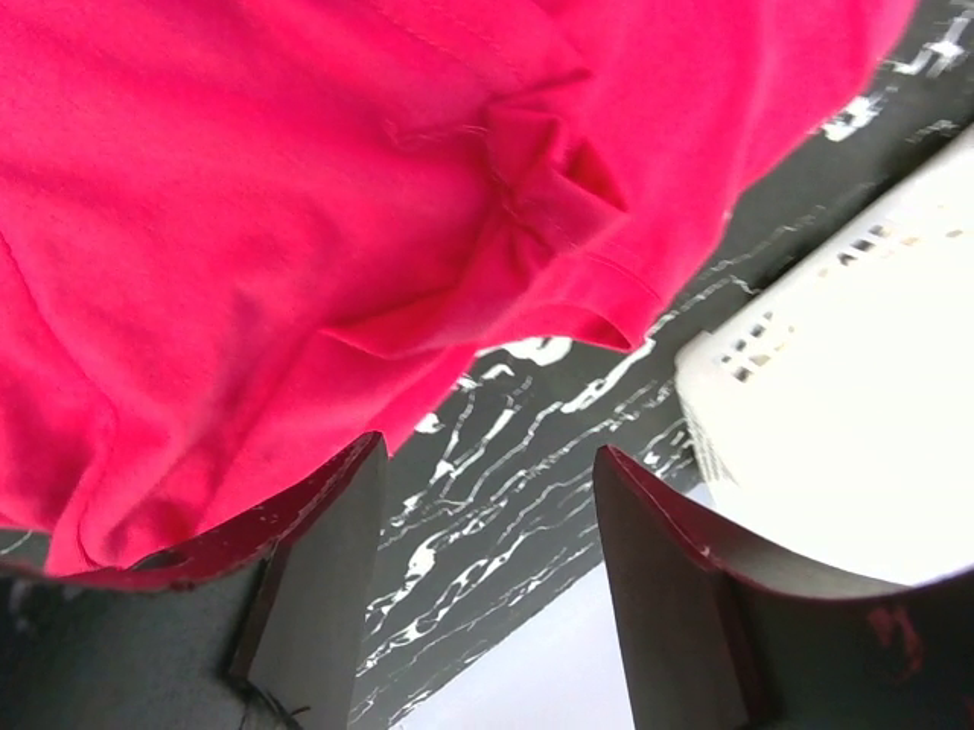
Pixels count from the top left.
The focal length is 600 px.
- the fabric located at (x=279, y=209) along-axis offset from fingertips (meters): 0.03
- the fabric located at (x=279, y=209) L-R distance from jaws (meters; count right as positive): -0.05
